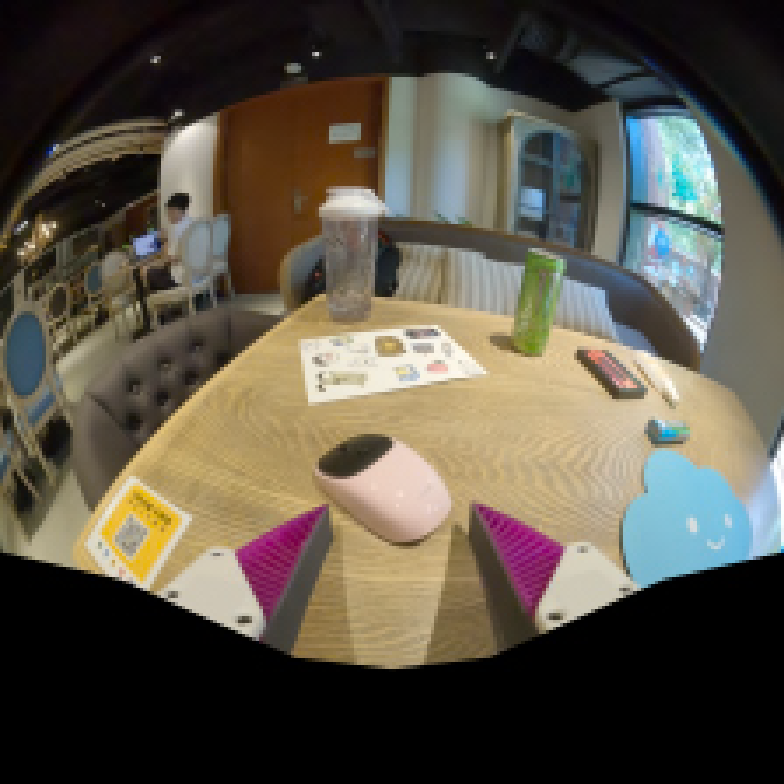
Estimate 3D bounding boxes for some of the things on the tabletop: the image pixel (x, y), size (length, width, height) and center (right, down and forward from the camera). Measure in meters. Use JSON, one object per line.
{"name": "pink computer mouse", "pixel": [372, 477], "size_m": [0.096, 0.056, 0.035], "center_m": [-0.008, 0.068, 0.211]}

